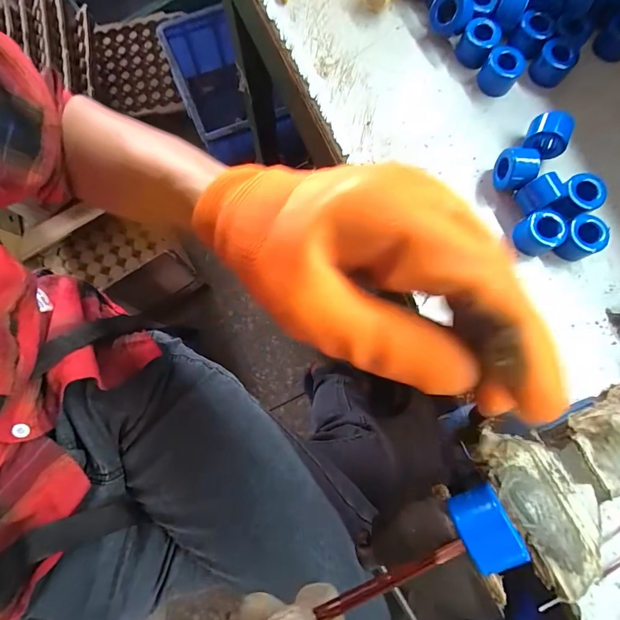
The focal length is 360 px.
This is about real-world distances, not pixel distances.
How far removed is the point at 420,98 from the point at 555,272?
16.4 cm

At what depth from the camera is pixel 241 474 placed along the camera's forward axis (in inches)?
13.25

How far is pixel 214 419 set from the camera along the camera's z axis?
359mm

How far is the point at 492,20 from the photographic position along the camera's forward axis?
0.280 m

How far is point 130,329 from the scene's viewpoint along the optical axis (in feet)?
1.274

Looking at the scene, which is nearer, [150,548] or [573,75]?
[573,75]

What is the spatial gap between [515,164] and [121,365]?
37.1 cm

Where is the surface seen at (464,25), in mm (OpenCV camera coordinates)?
(119, -219, 279)

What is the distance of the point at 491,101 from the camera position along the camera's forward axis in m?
0.282

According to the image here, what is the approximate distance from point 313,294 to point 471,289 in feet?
0.181

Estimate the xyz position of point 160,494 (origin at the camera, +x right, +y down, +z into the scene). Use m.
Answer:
(-0.142, 0.175, 0.343)

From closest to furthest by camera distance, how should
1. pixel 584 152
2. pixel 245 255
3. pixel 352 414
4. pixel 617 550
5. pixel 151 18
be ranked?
1. pixel 245 255
2. pixel 617 550
3. pixel 584 152
4. pixel 352 414
5. pixel 151 18

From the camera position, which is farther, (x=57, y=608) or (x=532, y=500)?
(x=57, y=608)

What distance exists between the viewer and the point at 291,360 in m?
0.949

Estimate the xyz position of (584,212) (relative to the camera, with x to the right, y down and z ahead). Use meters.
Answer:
(0.188, -0.067, 0.248)

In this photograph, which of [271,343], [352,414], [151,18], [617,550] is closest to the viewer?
[617,550]

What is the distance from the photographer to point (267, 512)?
32.4cm

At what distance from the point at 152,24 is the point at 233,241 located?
4.255ft

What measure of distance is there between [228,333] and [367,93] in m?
0.772

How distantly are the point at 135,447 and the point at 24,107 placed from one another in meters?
0.294

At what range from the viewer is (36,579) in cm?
31.5

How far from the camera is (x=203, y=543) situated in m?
0.340

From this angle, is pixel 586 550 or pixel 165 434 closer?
pixel 586 550
